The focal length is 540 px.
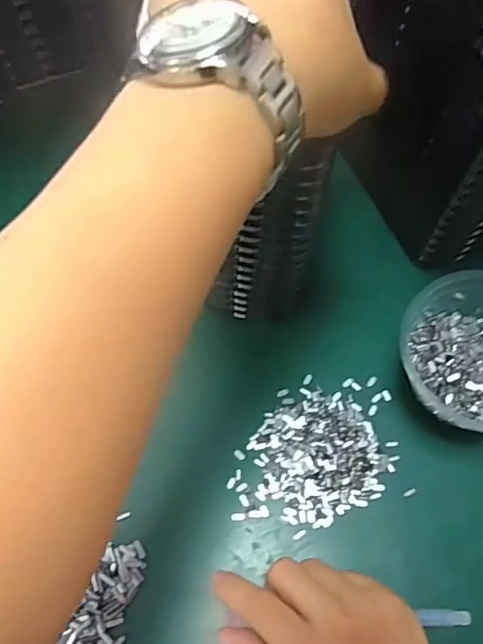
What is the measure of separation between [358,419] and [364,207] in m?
0.183

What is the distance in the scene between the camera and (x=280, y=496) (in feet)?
1.100

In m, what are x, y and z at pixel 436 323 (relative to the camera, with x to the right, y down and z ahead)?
(0.135, 0.004, 0.371)

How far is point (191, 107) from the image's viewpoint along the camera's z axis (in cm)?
15.5

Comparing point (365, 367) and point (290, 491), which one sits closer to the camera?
point (290, 491)

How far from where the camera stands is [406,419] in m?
0.362

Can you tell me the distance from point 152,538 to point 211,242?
0.233 metres

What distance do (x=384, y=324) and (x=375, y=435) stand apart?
3.55 inches

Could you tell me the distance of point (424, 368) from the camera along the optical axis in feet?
1.158

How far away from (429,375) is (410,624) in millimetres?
157

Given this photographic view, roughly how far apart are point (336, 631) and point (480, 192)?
0.921 feet

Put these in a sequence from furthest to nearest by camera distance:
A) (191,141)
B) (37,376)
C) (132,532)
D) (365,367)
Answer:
(365,367) > (132,532) > (191,141) > (37,376)

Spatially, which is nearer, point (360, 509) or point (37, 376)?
point (37, 376)

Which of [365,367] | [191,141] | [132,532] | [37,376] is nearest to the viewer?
[37,376]

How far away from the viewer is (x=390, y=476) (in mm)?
341

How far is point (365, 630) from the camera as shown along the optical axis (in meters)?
0.254

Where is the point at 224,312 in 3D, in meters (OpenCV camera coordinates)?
(-0.011, -0.003, 0.409)

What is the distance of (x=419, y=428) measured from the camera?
1.176ft

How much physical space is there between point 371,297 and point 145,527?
0.781ft

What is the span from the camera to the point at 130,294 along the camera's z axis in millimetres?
148

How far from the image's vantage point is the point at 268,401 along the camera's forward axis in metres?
0.371

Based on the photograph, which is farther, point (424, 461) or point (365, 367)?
point (365, 367)

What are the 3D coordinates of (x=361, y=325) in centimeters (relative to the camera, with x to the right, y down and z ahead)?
(9.1, 0.7, 40.6)
